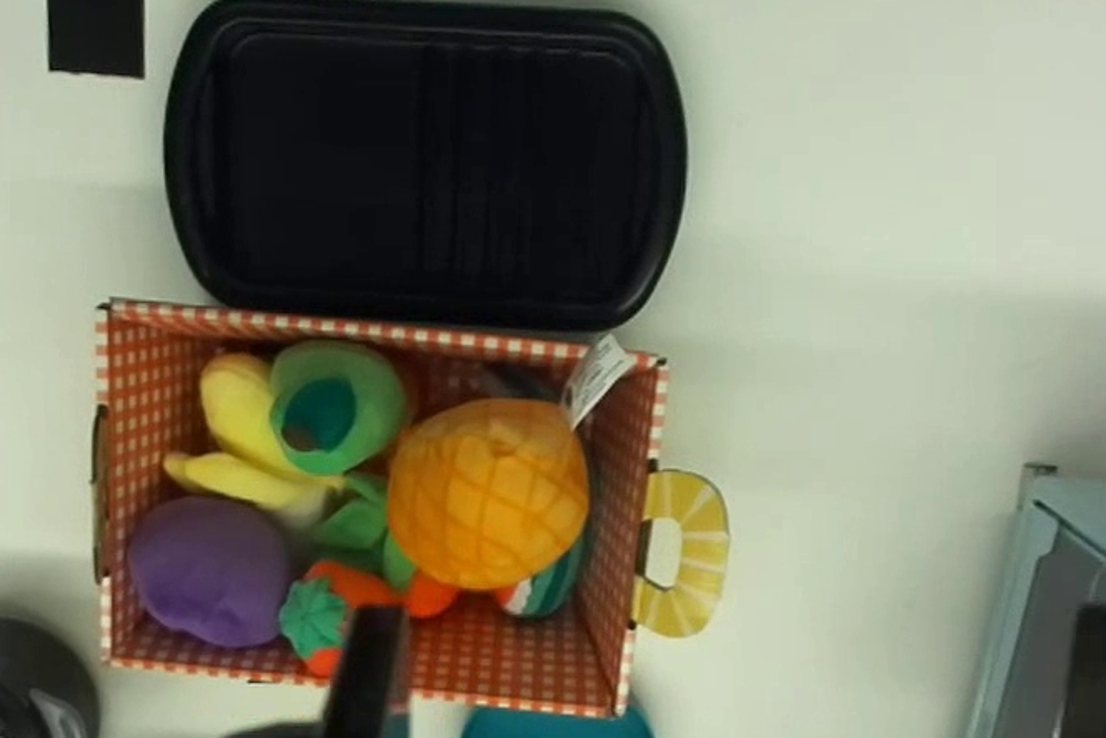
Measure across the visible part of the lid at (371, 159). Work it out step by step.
Real size ≈ 26.0 cm
Opposite edges: (165, 148), (684, 177)
Apparent size = sqrt((684 - 165)^2 + (177 - 148)^2) = 520 px
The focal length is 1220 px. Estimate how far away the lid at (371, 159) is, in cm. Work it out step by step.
Distance = focal length * real size / apparent size = 1220 * 26.0 / 520 = 61.0 cm
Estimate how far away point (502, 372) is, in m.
0.629
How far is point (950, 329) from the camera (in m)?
0.644
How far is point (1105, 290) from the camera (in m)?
0.636
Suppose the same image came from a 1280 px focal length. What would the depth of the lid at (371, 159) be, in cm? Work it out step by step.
Distance = focal length * real size / apparent size = 1280 * 26.0 / 520 = 64.0 cm
